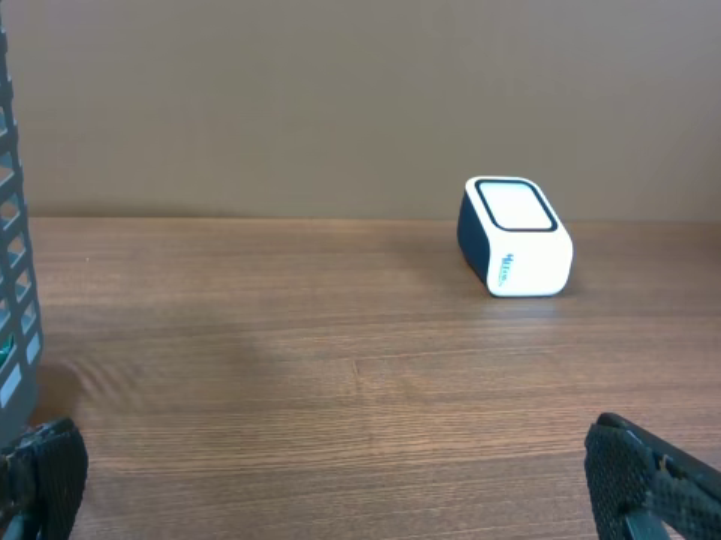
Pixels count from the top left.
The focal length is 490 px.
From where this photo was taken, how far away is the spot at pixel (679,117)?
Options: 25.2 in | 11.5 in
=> 25.2 in
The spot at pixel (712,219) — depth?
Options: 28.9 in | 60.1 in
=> 28.9 in
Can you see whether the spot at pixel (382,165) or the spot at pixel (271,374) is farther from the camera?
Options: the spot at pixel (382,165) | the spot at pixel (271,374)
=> the spot at pixel (382,165)
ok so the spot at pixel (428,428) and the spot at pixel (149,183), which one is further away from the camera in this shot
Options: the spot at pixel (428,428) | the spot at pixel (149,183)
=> the spot at pixel (149,183)
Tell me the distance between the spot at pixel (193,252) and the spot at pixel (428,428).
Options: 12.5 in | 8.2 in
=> 12.5 in
